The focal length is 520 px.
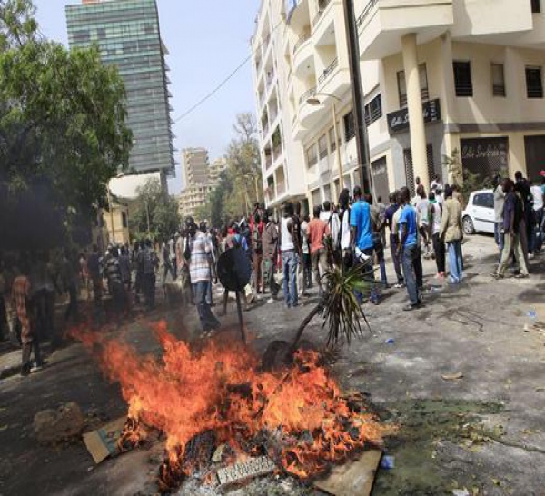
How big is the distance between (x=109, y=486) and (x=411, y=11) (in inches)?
678

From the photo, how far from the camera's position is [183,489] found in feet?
11.7

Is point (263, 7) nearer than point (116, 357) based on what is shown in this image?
No

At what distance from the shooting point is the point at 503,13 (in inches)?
701

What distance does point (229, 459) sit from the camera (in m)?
3.73

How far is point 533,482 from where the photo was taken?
3137mm

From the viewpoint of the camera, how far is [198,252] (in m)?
8.09

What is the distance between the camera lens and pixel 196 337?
8195mm

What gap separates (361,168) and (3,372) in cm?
759

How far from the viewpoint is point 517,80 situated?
19.5 metres

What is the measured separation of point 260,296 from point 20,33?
25.6 feet

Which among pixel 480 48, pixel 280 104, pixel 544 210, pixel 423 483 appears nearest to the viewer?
pixel 423 483

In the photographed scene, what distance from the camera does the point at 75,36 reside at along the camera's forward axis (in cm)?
1462

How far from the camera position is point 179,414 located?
13.4ft

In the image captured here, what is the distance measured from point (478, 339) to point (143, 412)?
3965mm

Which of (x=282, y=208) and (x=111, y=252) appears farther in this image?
(x=111, y=252)

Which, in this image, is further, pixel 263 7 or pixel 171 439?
pixel 263 7

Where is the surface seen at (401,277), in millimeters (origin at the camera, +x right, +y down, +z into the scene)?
(2423, 557, 9719)

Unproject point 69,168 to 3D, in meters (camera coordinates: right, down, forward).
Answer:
(-4.48, -1.76, 11.38)

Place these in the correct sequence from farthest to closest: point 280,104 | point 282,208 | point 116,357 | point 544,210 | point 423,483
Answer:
point 280,104 → point 544,210 → point 282,208 → point 116,357 → point 423,483

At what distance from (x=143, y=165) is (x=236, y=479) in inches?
2537

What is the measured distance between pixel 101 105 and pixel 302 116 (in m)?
18.0

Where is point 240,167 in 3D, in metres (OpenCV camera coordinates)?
(-3.96, -9.87, 63.31)
